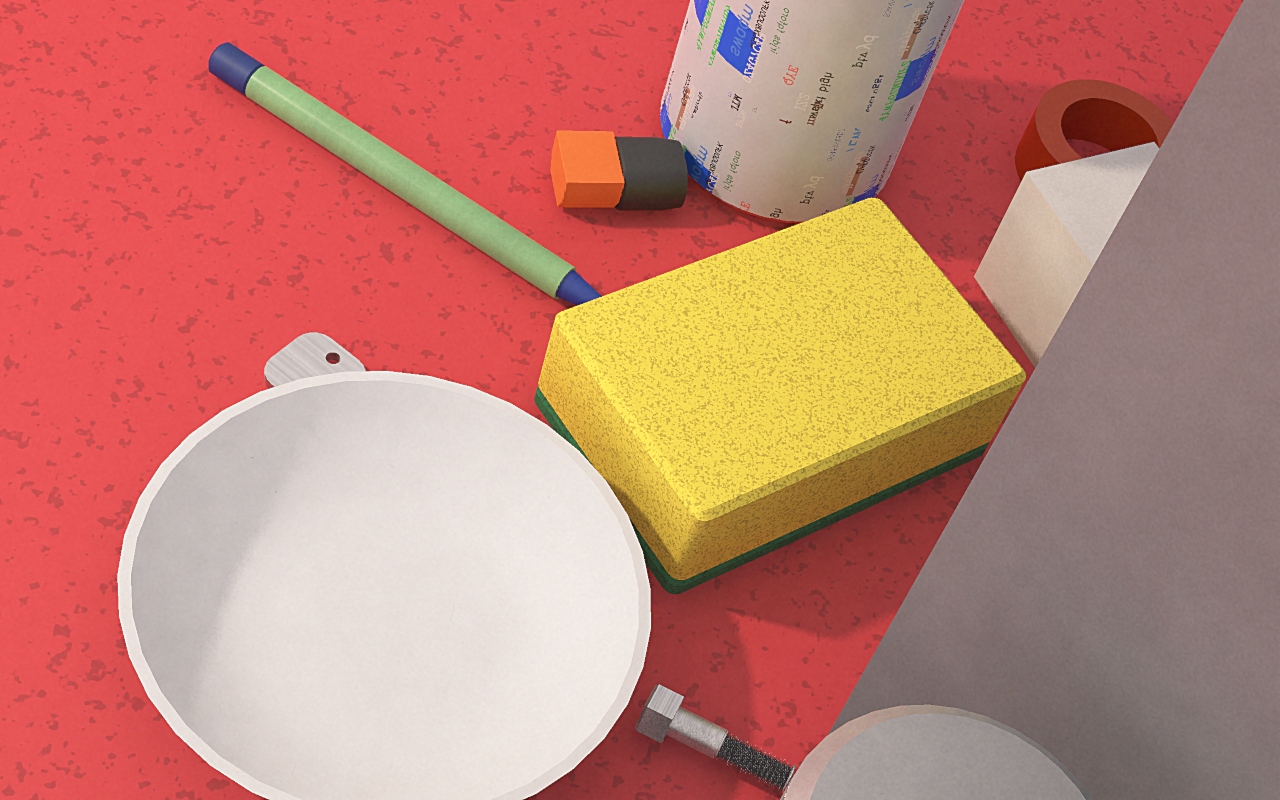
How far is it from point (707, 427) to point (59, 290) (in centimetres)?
18.0

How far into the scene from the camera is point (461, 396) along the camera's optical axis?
535 millimetres

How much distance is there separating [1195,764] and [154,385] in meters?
0.288

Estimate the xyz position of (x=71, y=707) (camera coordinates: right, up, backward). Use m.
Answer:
(-0.133, -0.072, -0.492)

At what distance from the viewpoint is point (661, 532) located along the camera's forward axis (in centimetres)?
53.3

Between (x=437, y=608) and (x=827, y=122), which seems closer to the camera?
(x=437, y=608)

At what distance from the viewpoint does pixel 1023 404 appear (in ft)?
1.305

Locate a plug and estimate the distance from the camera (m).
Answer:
(618, 171), 0.608 m

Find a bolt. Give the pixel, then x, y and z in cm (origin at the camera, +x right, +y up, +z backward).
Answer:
(706, 737), at (1.6, -8.2, -50.9)

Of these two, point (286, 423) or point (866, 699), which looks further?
point (286, 423)

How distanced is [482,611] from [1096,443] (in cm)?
19.1

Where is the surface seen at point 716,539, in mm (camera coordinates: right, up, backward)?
(19, -35, -528)

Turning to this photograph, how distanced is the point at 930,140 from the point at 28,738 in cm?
33.6

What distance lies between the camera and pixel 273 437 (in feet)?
1.725

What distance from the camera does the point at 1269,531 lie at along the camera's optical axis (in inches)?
14.13

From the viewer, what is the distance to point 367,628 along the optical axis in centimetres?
51.5

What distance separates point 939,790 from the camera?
0.383 meters

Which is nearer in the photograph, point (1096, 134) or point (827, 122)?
point (827, 122)

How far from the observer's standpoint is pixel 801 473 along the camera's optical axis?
52.9 centimetres
